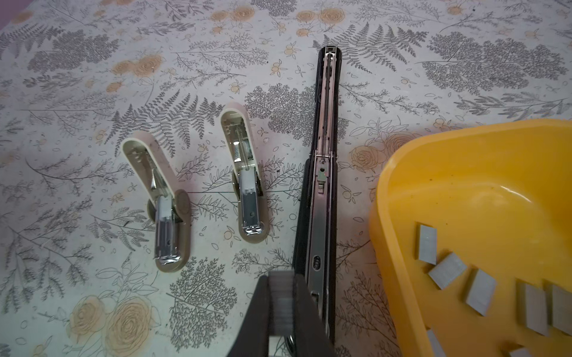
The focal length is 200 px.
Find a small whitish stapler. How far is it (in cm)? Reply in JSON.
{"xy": [169, 202], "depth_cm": 17.9}
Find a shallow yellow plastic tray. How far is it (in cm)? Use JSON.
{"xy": [481, 182], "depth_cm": 17.6}
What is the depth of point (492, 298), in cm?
14.5
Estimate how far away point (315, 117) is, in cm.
20.2
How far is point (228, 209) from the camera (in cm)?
19.5
